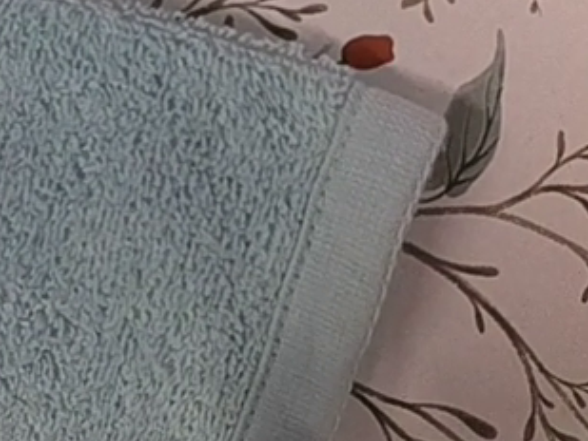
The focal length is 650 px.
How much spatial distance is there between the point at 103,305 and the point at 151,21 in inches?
2.12

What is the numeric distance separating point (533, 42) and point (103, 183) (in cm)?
8.6

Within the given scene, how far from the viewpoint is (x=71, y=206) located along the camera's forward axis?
0.380 feet

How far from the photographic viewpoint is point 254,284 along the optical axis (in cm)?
11.8

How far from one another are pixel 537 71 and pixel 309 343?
0.07 m

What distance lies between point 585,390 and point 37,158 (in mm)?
120

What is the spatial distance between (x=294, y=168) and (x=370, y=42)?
0.03 metres

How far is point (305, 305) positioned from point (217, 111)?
0.127 feet

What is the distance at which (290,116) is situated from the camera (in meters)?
0.12

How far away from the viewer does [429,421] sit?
0.408 ft

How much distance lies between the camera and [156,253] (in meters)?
0.12

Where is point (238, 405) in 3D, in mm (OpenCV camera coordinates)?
(-10, 36, 121)

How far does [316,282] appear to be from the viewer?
0.388 feet

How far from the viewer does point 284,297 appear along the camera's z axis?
0.12 meters

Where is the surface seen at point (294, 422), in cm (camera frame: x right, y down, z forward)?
(0.0, 3.9, 12.1)

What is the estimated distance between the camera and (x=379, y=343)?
0.401 feet

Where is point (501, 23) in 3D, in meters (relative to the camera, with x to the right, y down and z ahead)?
(0.040, -0.037, 0.116)

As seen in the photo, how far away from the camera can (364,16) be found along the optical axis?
0.377ft
